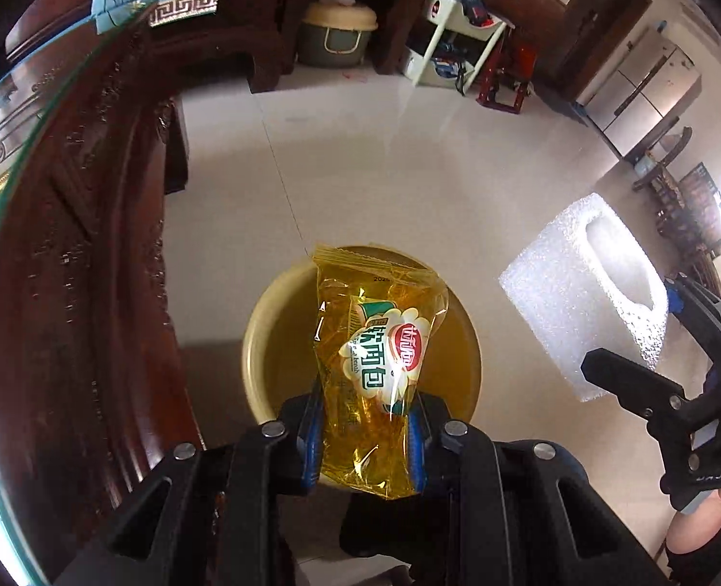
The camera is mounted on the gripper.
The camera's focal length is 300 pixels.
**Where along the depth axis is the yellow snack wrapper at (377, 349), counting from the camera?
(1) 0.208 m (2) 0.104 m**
2

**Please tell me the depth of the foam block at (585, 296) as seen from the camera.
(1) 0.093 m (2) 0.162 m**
1

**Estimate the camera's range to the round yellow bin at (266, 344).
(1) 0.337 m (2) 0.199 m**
1

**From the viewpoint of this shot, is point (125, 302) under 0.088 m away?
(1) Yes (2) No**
2

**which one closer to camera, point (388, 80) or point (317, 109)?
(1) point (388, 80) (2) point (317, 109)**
2

